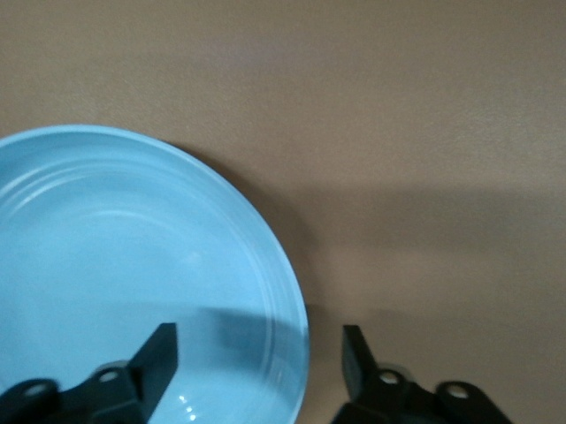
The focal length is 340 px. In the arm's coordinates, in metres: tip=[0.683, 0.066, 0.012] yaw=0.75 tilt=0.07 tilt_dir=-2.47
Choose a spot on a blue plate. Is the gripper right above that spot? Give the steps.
Blue plate: at (116, 265)
Where the gripper would land: (263, 333)
Offset right in the image ≈ -0.074 m
Offset up in the image ≈ 0.033 m
Image right, in the arm's axes = (cos(yaw), sin(yaw)) = (cos(0.75), sin(0.75)) = (0.732, 0.682)
Image up, in the arm's axes = (-sin(yaw), cos(yaw)) = (-0.682, 0.732)
Move = offset right × image right + offset up × image up = -0.074 × (0.732, 0.682) + 0.033 × (-0.682, 0.732) = (-0.077, -0.026) m
Goal = tip + move = (0.683, 0.066) + (-0.077, -0.026) = (0.606, 0.040) m
Length of the move = √((-0.077)² + (-0.026)²) = 0.081 m
Lined up (within 0.02 m)? 0.081 ≥ 0.02, so no
